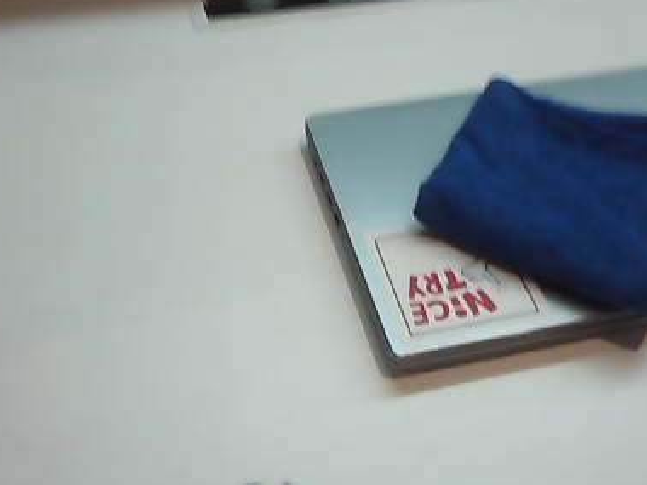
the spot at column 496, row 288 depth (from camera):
44.7 cm
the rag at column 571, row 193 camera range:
48.3 cm
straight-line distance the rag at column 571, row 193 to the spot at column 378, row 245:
12.7 cm
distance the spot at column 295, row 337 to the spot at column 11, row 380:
15.5 cm
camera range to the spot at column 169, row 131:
58.7 cm
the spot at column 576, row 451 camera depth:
39.5 cm
